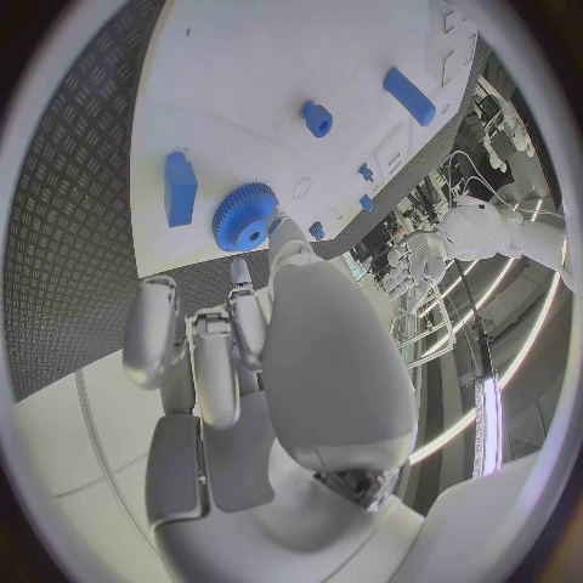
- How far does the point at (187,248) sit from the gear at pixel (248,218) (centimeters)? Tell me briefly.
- roughly 5.9 centimeters
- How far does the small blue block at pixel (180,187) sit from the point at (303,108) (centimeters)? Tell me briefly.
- roughly 8.1 centimeters
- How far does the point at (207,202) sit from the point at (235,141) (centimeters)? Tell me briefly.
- roughly 4.0 centimeters
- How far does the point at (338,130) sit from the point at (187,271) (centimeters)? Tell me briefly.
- roughly 17.9 centimeters
